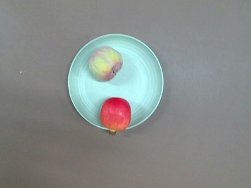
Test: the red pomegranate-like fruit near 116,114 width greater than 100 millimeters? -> No
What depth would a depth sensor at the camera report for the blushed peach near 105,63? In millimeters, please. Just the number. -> 538
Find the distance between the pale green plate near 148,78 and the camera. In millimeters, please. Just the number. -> 600
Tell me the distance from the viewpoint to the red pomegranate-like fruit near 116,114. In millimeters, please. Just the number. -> 549
